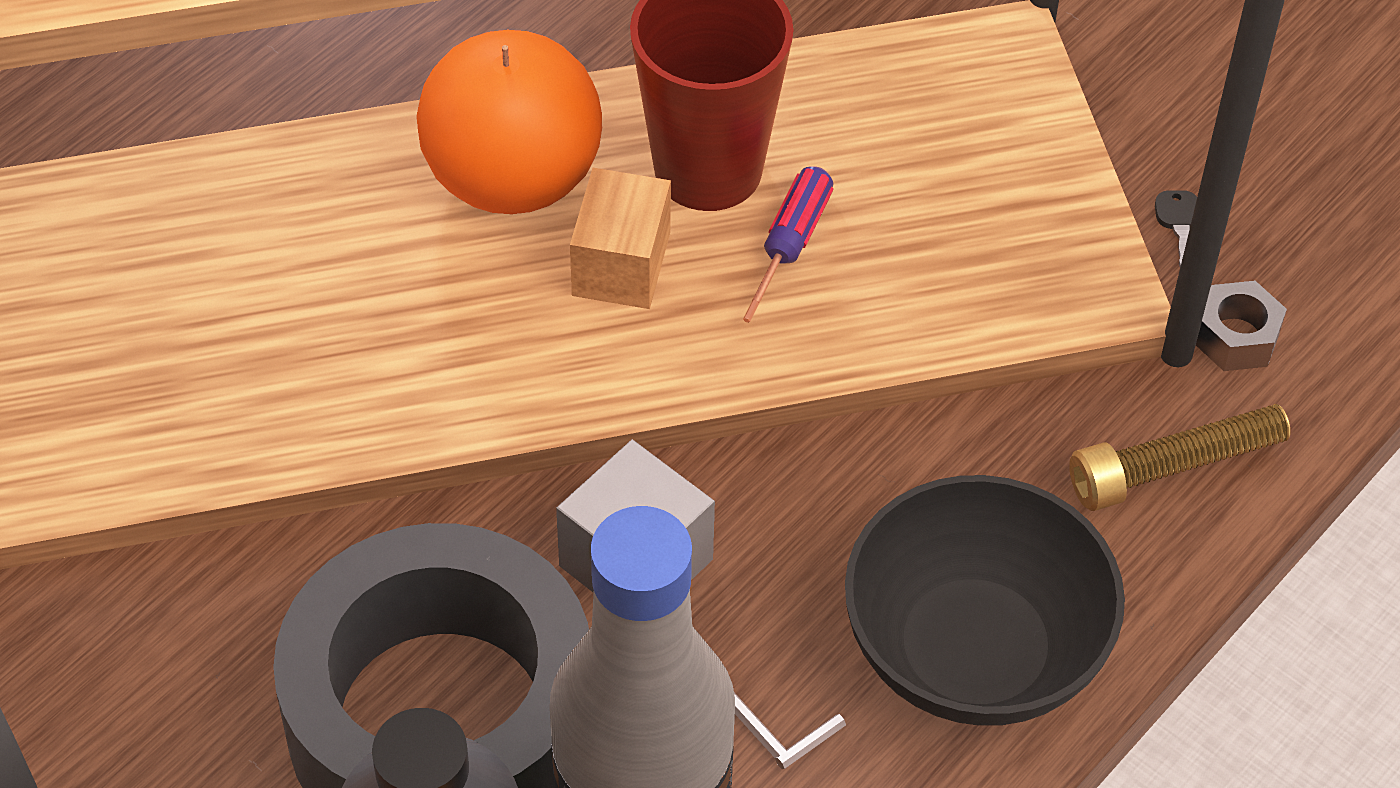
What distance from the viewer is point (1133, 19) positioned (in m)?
1.293

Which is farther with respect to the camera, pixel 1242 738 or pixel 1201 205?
pixel 1242 738

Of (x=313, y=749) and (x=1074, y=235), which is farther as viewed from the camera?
(x=1074, y=235)

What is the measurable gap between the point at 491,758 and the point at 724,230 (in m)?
0.324

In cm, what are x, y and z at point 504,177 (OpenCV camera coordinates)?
(-7.9, -8.7, 115.9)

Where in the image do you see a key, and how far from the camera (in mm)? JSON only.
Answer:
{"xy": [1176, 214], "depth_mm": 1223}

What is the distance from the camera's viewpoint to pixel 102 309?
1.172 metres

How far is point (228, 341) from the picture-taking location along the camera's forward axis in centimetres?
116.4

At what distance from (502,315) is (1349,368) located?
34.8 centimetres

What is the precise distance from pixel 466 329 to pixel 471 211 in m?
0.062

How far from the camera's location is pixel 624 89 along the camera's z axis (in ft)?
4.085

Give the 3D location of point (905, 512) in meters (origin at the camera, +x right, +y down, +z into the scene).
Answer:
(0.078, 0.045, 1.097)

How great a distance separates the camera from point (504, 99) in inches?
45.31

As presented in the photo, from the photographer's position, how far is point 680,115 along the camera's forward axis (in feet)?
3.772

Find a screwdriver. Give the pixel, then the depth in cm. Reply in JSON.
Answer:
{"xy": [794, 224], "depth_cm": 118.3}

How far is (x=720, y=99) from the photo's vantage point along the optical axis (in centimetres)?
113.6

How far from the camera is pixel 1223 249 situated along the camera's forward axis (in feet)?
3.991

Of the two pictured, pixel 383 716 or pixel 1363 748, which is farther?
pixel 1363 748

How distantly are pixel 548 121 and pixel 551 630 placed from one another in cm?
22.3
